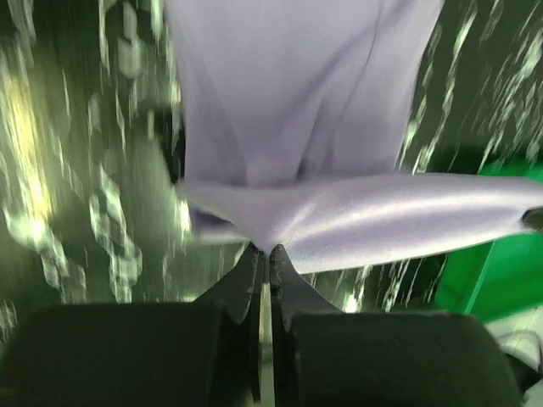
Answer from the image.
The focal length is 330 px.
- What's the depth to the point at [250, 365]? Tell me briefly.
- Depth: 6.2 centimeters.
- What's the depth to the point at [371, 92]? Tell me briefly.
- Depth: 32.2 centimeters.
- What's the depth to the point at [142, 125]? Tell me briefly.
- Depth: 25.2 centimeters.
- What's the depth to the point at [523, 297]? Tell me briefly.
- Depth: 55.9 centimeters.
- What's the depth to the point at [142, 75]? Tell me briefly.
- Depth: 23.9 centimeters.
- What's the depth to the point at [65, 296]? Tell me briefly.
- Depth: 28.2 centimeters.
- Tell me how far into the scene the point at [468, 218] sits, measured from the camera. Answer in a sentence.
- The camera is 22.6 centimeters from the point at [468, 218].
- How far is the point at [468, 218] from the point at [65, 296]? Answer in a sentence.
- The distance is about 32.6 centimeters.
